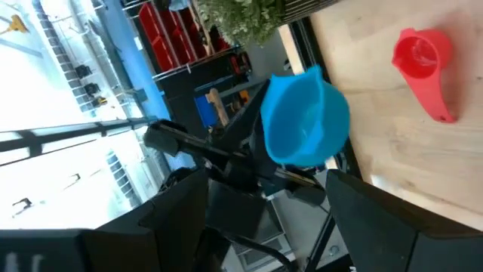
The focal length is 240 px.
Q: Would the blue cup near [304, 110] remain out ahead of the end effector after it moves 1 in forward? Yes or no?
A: yes
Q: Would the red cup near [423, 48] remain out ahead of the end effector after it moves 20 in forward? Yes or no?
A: no
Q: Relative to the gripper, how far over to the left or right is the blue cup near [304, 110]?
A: Estimate: 1.3 in to the right.
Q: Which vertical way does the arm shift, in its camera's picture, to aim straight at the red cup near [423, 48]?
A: It has to go up to point at the red cup near [423, 48].
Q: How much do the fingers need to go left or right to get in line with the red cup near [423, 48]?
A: Around 8.3 in to the right.
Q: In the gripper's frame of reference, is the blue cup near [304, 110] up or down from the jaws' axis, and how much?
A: 0.5 in up in the wrist view.
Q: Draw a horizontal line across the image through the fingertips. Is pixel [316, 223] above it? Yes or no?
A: No.
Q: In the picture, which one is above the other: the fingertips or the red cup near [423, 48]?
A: The red cup near [423, 48] appears above the fingertips in the picture.
